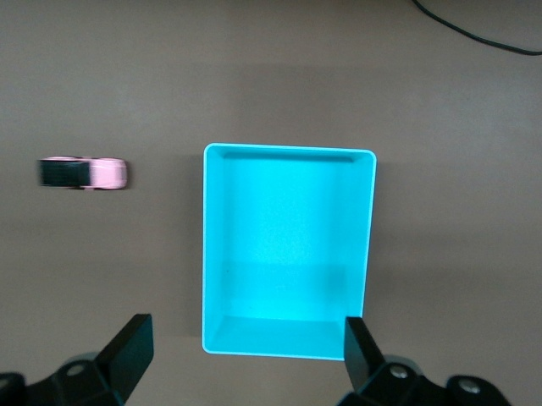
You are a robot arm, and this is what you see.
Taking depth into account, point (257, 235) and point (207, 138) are 18.3 cm apart.
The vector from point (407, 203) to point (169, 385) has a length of 54.2 cm.
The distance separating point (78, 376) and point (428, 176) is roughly 54.6 cm.
